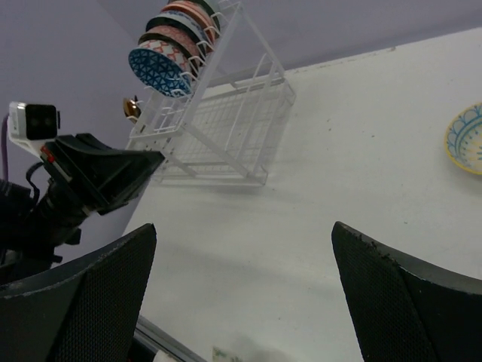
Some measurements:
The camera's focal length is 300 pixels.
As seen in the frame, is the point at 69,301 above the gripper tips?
No.
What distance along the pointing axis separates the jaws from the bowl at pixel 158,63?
About 400 millimeters.
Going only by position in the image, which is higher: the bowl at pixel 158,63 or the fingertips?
The bowl at pixel 158,63.
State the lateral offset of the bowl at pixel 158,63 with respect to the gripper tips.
150 millimeters to the left.
